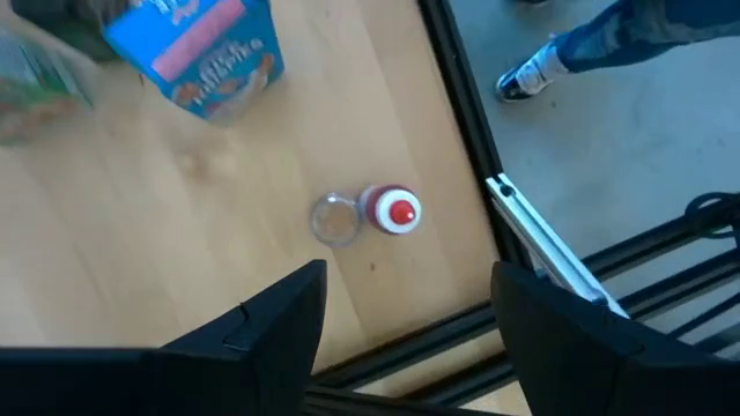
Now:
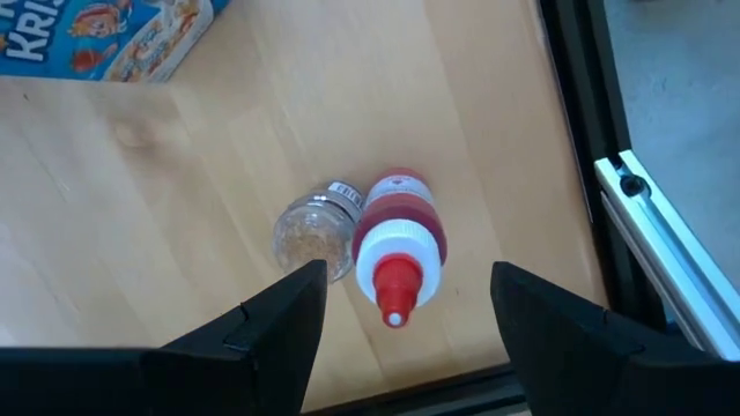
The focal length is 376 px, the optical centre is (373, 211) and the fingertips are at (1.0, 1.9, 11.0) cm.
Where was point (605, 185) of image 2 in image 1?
[492, 192]
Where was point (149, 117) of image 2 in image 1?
[207, 150]
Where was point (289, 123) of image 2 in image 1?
[304, 154]
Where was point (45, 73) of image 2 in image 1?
[197, 112]
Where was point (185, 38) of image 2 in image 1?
[248, 102]
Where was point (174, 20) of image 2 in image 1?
[251, 90]
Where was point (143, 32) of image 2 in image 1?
[238, 95]
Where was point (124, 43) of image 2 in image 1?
[228, 100]
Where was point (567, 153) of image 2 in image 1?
[469, 176]
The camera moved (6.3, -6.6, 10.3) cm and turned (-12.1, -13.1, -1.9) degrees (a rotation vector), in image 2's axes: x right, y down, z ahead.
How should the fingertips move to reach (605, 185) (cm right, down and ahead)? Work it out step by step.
In image 1: (492, 192)
Lens distortion: small
Without the rotation = (492, 192) rotated by (12.1, 13.1, 1.9) degrees = (605, 109)
Disparity in y = 109 - 185 = -76 px
Pixels from centre = 109 - 211 = -102 px
Depth = (focal length × move down - pixels from centre × move ahead) / disparity = (376 × (-6.6) - (-102) × 10.3) / (-76) = (-2481.6 - (-1050.6)) / (-76) = -1431 / (-76) = 18.8 cm
Right of the camera = (x - centre x) × depth / focal length = (605 - 373) × 18.8 / 376 = 11.6 cm
Down from the camera = (y - centre y) × depth / focal length = (185 - 211) × 18.8 / 376 = -1.3 cm
Offset = (right, down, depth) - fingertips = (11.6, -1.3, 18.8) - (1.0, 1.9, 11.0) = (10.6, -3.2, 7.8) cm
Between the fingers? no
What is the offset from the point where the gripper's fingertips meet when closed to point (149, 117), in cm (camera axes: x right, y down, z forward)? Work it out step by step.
In image 1: (207, 150)
Lens distortion: small
Without the rotation = (207, 150) rotated by (12.1, 13.1, 1.9) degrees = (299, 68)
Disparity in x = 299 - 149 = 150 px
Pixels from centre = 299 - 373 = -74 px
Depth = (focal length × move right - pixels from centre × move ahead) / disparity = (376 × 6.3 - (-74) × 10.3) / 150 = (2368.8 - (-762.2)) / 150 = 3131 / 150 = 20.9 cm
Right of the camera ≈ -12.6 cm
Down from the camera ≈ -5.3 cm
Offset = (right, down, depth) - fingertips = (-12.6, -5.3, 20.9) - (1.0, 1.9, 11.0) = (-13.6, -7.2, 9.9) cm
Between the fingers? no
